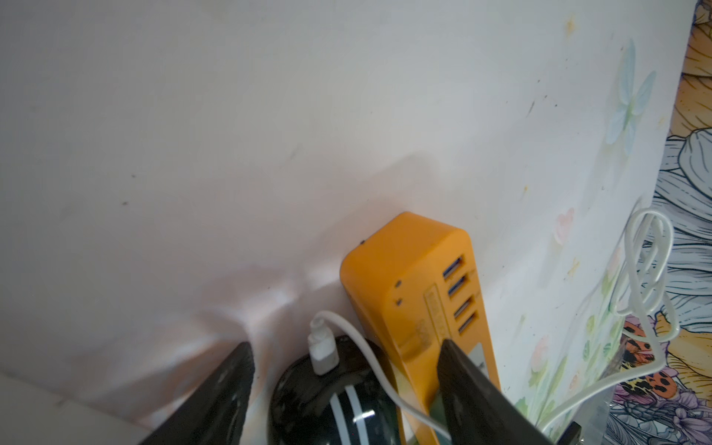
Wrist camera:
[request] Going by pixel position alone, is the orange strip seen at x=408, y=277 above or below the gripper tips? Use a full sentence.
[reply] In the image, the orange strip seen at x=408, y=277 is above the gripper tips.
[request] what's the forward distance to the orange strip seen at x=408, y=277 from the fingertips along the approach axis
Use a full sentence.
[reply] Ignoring sideways offset, the orange strip seen at x=408, y=277 is ahead of the fingertips along the gripper's axis by 12 millimeters.
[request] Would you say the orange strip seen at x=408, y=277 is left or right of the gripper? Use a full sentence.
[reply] From the hand's current position, the orange strip seen at x=408, y=277 is to the right.
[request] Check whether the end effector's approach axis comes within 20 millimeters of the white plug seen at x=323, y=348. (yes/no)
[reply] Yes.
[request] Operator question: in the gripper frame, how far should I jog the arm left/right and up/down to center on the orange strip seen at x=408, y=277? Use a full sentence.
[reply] The alignment correction needed for the orange strip seen at x=408, y=277 in the end effector's frame is 23 millimeters to the right and 26 millimeters up.
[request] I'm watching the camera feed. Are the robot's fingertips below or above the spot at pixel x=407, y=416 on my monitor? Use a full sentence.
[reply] In the picture, the robot's fingertips are above the spot at pixel x=407, y=416.
